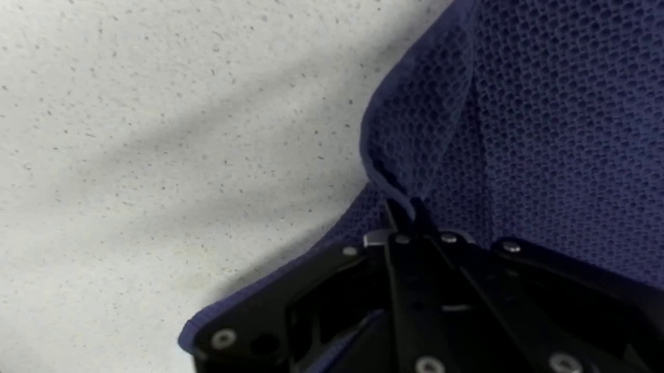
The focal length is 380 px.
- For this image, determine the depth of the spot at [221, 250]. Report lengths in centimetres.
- I'd say 27.0 centimetres.
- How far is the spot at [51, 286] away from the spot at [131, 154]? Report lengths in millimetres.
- roughly 169 millimetres
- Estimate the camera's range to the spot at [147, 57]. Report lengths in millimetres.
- That's 207 millimetres.
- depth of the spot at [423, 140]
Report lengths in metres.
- Approximately 0.184 metres.
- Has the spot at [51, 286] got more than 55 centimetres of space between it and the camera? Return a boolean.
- False
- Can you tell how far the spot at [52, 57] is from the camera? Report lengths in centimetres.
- Approximately 21.5 centimetres.
